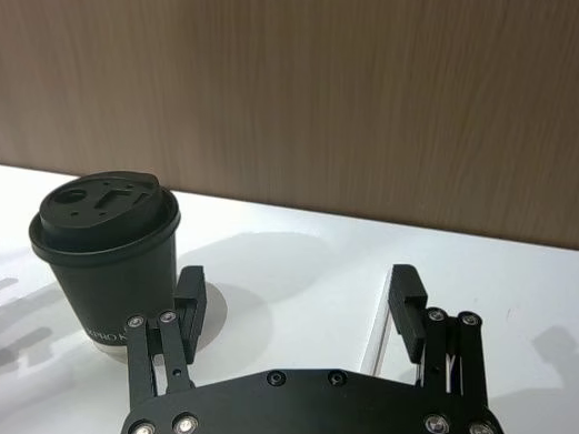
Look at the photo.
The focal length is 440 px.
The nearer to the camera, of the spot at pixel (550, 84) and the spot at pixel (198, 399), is the spot at pixel (198, 399).
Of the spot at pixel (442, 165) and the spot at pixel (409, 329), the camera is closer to the spot at pixel (409, 329).
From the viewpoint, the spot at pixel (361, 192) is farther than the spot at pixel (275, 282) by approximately 6.7 centimeters.
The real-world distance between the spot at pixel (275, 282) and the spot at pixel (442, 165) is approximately 18.2 centimeters.
